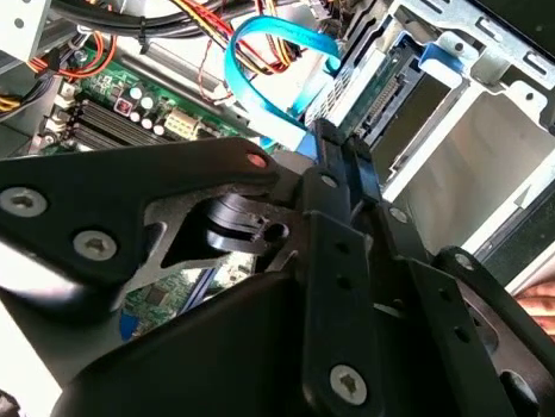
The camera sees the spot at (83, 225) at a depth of 7.5 centimeters.
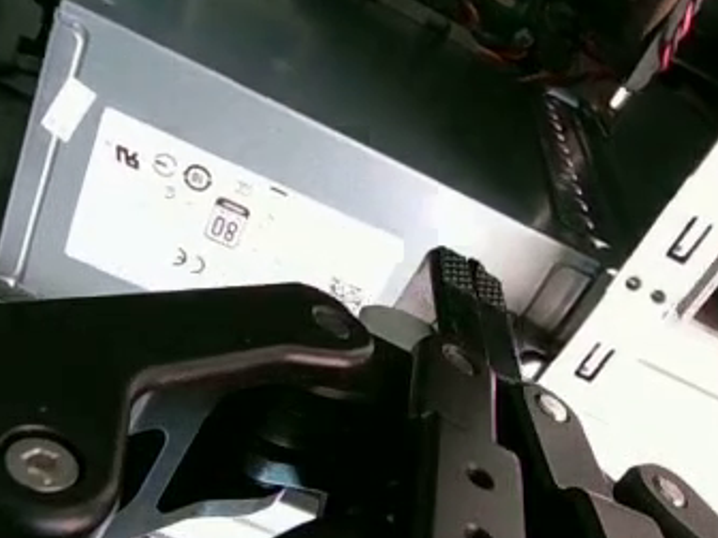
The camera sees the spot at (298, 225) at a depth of 21.1 centimeters.
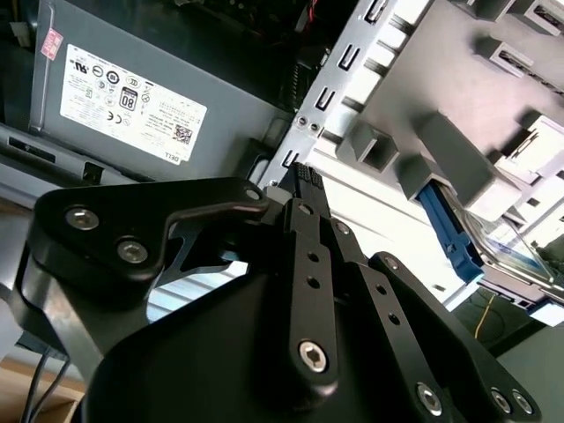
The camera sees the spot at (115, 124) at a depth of 20.1 centimeters.
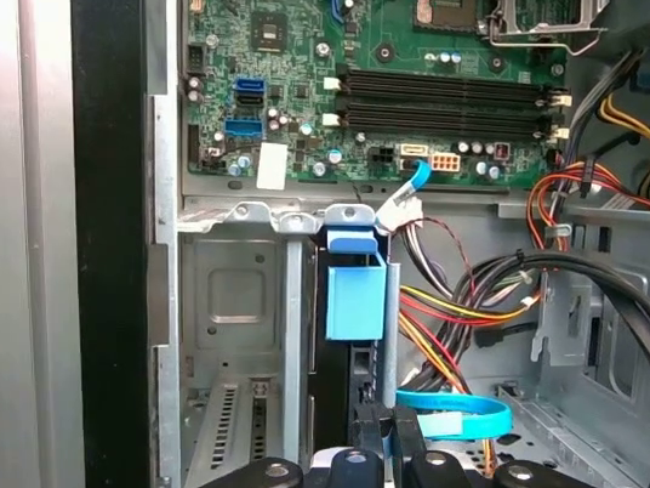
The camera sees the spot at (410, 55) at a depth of 29.6 centimeters.
